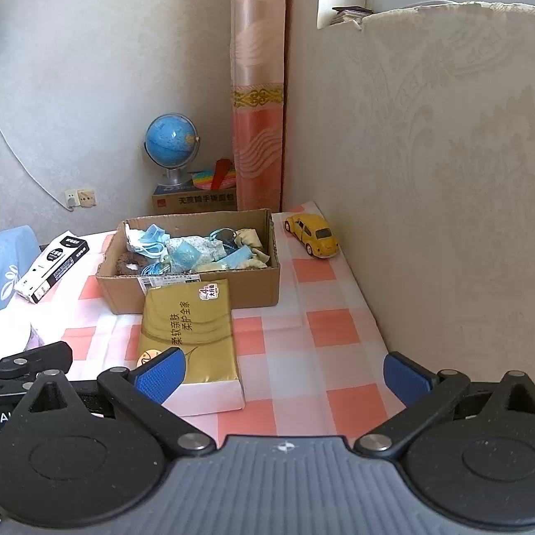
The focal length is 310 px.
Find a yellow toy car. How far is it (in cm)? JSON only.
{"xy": [311, 229], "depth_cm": 46.5}
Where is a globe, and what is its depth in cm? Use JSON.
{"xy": [171, 140], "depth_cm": 95.8}
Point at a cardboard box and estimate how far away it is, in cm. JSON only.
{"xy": [251, 287], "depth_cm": 35.7}
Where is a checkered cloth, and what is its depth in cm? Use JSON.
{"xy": [311, 354], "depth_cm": 33.3}
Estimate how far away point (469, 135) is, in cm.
18.2
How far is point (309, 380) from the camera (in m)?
0.308
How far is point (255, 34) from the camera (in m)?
0.618
